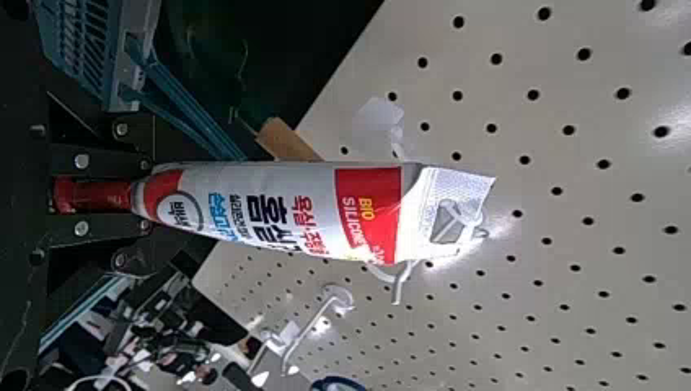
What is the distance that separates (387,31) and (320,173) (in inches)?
6.37

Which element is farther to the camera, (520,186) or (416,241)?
(520,186)

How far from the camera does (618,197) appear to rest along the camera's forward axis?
20.7cm

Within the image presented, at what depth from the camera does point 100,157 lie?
10.4cm

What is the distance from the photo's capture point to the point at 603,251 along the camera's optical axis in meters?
0.228

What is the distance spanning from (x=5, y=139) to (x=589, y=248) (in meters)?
0.285

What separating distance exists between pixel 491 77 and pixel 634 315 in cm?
19.8

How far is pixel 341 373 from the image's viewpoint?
46.7 centimetres

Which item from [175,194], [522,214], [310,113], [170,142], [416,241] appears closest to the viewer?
[416,241]

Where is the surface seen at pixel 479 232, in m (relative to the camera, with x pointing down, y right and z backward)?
(0.027, 0.097, -0.255)

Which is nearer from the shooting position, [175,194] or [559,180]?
[175,194]

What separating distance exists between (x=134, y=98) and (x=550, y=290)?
0.355 m

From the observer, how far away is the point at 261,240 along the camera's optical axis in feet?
0.293

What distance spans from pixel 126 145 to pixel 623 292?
0.302 m

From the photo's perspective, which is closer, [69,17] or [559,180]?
[559,180]

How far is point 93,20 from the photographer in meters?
0.254

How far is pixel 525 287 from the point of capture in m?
0.269

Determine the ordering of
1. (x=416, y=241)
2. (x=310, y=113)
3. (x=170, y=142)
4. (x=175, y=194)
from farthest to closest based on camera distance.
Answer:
1. (x=310, y=113)
2. (x=170, y=142)
3. (x=175, y=194)
4. (x=416, y=241)

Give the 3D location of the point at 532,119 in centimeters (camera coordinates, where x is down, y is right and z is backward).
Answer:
(-4.3, 10.8, -20.3)

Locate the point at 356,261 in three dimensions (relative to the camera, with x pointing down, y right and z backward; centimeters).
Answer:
(6.3, 1.0, -33.1)

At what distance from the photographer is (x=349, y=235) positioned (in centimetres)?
7.6

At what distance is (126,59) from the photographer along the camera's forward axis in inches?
10.16

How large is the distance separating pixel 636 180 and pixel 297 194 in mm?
212
